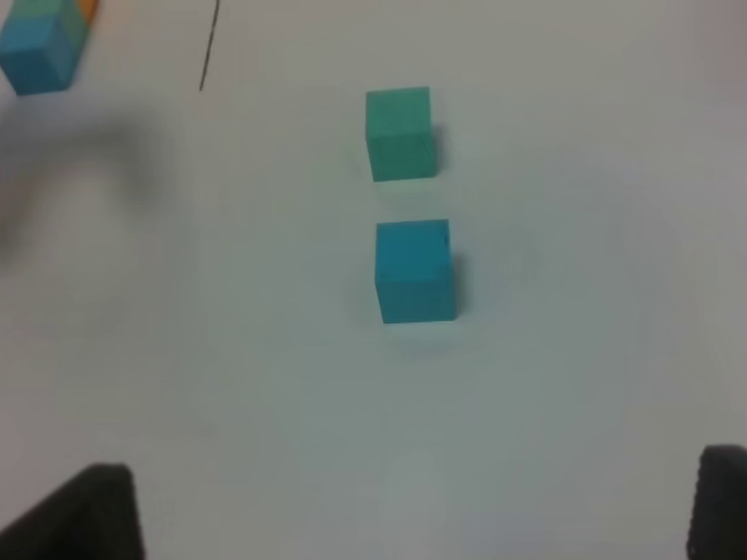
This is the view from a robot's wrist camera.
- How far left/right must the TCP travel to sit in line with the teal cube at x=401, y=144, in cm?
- About 1.8 cm to the right, I think.
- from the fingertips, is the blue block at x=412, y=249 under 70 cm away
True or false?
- true
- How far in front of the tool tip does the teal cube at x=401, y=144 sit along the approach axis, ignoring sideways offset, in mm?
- 344 mm ahead.
